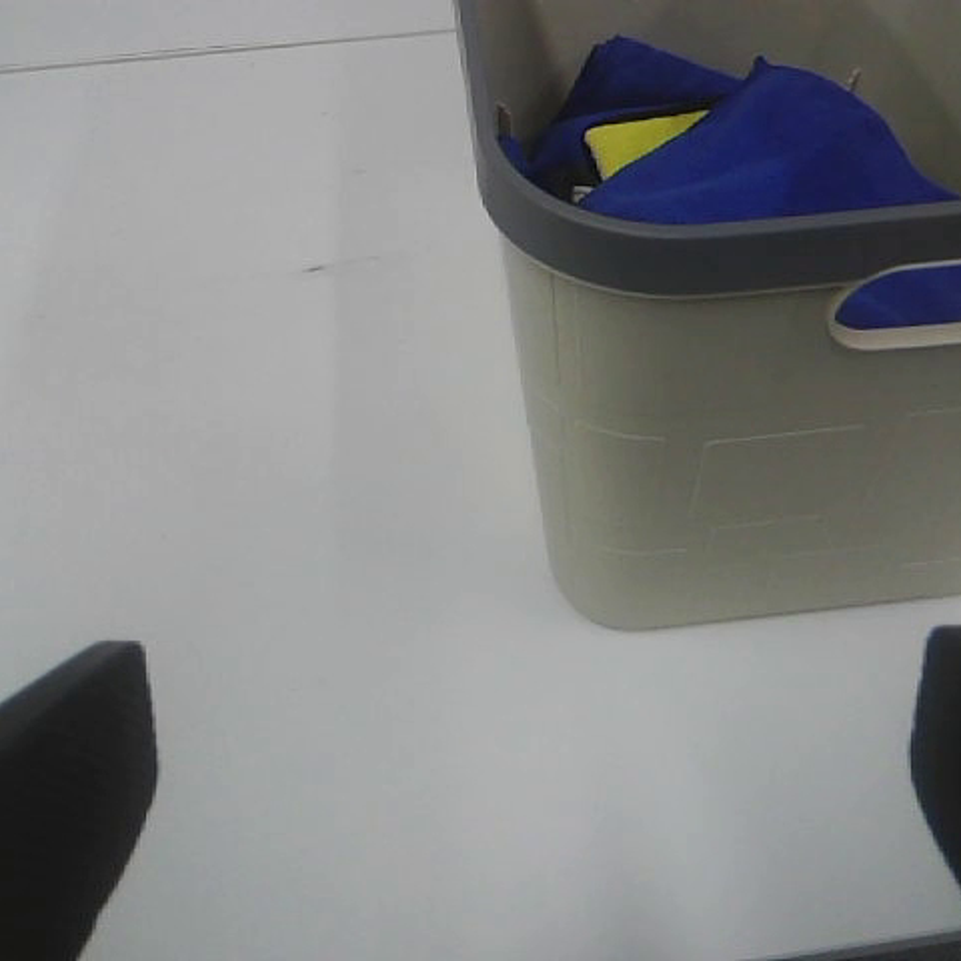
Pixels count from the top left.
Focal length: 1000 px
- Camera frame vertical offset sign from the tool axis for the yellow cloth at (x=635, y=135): up
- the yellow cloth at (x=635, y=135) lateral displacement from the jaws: right: 61 mm
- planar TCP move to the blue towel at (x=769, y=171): right: 114 mm, then up: 28 mm
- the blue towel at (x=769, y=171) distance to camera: 441 mm
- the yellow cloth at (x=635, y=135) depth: 487 mm
